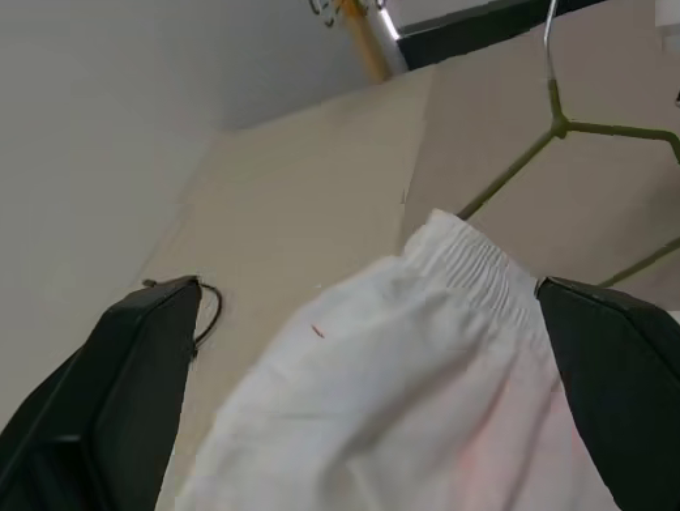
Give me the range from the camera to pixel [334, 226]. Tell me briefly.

Roughly 58.5 cm.

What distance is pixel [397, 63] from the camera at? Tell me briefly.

The depth is 81.0 cm.

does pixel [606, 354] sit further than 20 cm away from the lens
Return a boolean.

false

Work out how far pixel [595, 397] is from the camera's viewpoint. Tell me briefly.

The camera is 8.6 cm from pixel [595, 397].

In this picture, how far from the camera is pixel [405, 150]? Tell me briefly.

Pixel [405, 150] sits about 62.8 cm away.

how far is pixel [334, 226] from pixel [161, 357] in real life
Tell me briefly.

Close to 50.8 cm.

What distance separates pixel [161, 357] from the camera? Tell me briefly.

Roughly 8.0 cm from the viewpoint.

